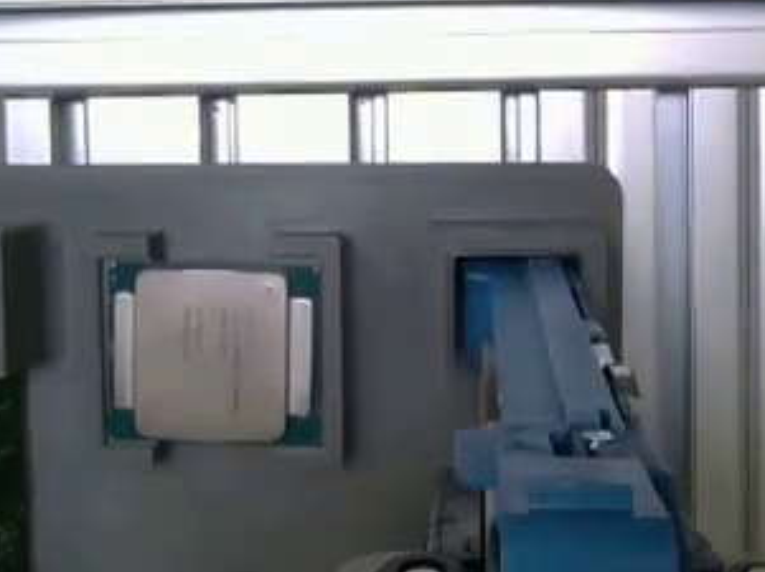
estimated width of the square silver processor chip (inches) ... 1.5
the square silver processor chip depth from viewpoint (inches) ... 9.5
